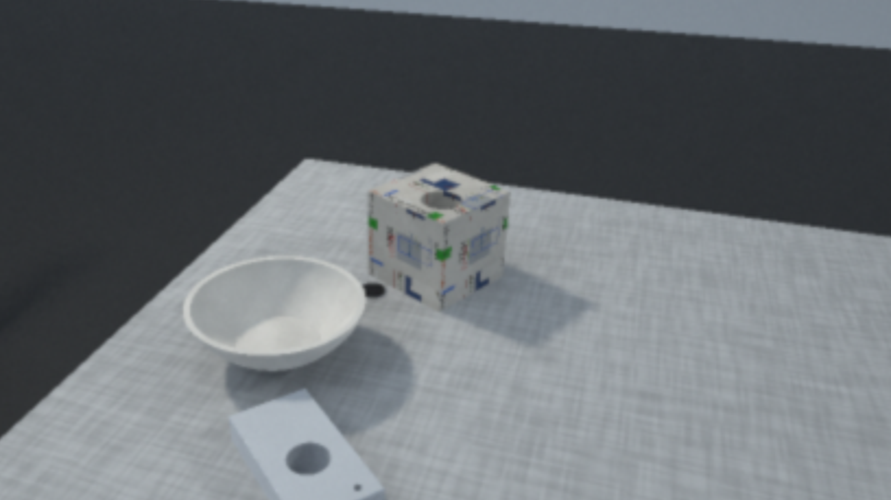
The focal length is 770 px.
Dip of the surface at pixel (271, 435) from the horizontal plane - 0 deg
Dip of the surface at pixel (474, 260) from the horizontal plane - 90 deg
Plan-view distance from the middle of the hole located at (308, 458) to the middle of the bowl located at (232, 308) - 11.7 centimetres
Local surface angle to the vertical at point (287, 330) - 90 deg
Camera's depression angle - 29 deg
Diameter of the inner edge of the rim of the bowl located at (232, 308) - 10.4 centimetres
